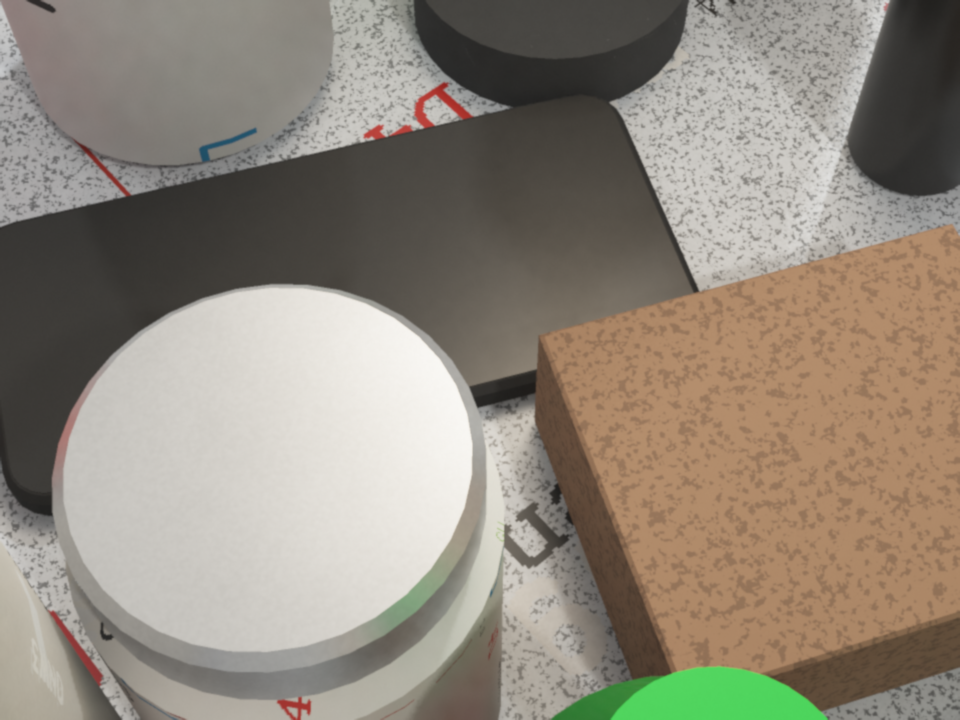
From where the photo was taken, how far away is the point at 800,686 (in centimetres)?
26.9

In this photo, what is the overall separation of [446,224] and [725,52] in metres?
0.09

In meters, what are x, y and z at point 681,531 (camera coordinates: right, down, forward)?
(0.037, 0.031, 0.270)

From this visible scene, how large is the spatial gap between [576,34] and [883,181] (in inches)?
3.18

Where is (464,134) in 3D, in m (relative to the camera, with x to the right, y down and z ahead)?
(-0.004, -0.054, 0.355)

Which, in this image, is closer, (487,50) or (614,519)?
(614,519)

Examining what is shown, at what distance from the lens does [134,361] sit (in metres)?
0.21

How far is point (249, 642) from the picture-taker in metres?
0.19

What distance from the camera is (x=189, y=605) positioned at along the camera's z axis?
0.633ft

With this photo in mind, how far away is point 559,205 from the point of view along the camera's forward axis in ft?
1.13

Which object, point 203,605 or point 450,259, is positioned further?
point 450,259

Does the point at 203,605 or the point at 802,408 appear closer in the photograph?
the point at 203,605

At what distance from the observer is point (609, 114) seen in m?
0.36

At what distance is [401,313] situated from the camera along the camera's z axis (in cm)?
32.9

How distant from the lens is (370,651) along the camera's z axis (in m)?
0.20

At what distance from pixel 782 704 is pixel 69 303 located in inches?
8.37

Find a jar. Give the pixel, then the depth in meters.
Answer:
[285, 516], 0.199 meters

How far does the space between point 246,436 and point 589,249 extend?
0.15 metres
